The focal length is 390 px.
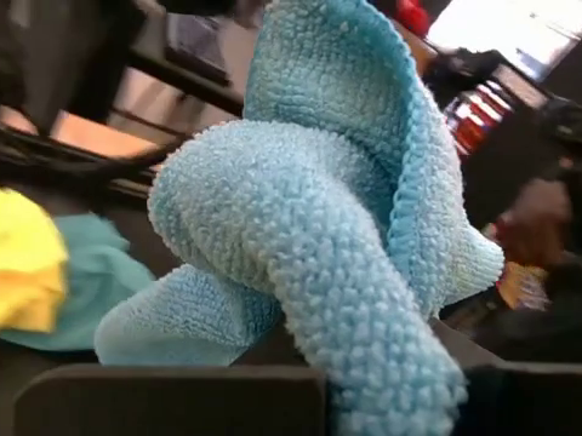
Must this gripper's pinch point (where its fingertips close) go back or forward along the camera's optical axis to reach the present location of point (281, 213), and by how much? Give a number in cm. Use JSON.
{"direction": "back", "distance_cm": 3.8}

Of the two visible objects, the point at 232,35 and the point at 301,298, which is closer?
the point at 301,298

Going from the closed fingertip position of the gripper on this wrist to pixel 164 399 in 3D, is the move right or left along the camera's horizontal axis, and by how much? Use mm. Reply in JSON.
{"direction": "left", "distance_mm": 26}

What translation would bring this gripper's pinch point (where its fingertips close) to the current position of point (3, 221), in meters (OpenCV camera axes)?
(-0.263, -0.018, 0.236)

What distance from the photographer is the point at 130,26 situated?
2.609 ft

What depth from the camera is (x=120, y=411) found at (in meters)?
0.04

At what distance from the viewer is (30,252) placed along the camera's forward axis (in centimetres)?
34.2

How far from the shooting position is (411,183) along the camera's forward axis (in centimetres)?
8.0

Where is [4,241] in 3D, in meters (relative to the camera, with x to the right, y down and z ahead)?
(-0.240, 0.020, 0.335)

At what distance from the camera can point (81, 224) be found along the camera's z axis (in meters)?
0.49

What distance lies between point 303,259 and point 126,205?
553mm

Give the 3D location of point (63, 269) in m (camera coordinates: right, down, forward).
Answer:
(-0.211, 0.048, 0.371)

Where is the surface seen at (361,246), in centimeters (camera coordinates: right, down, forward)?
(1.2, 0.5, 6.7)

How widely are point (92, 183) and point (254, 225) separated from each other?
1.785 ft

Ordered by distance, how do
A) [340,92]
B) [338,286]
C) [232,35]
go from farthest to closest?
[232,35]
[340,92]
[338,286]

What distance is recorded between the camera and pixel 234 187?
0.08 m

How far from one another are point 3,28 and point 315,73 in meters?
0.47

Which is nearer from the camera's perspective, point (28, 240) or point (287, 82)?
point (287, 82)

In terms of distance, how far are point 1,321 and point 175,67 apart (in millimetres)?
667

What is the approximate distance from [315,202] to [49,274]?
358mm

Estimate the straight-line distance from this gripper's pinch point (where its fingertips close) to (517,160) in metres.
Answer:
2.13

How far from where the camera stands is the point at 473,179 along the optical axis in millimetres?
2074

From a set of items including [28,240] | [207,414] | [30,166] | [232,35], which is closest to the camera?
[207,414]

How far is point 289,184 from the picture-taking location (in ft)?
0.24

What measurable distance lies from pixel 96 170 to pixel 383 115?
0.53m

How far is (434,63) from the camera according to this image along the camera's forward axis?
2.037 ft
